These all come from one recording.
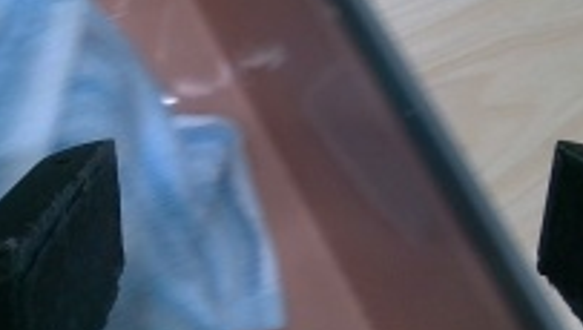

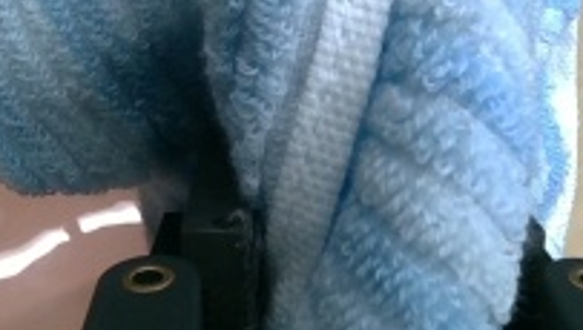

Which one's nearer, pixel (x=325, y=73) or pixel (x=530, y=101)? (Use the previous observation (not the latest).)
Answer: pixel (x=325, y=73)
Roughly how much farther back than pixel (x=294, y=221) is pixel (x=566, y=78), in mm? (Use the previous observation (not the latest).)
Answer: 53 mm
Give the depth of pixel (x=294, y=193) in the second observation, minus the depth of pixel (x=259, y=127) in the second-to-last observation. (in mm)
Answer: -160 mm
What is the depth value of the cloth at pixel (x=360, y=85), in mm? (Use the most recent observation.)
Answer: 74 mm
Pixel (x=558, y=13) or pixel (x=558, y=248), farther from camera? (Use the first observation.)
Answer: pixel (x=558, y=13)
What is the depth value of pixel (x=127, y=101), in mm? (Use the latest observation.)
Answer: 96 mm
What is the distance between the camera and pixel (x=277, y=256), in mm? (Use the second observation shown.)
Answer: 81 mm
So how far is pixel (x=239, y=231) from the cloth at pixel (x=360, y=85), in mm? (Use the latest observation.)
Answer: 23 mm
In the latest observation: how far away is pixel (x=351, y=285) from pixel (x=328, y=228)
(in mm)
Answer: 9 mm
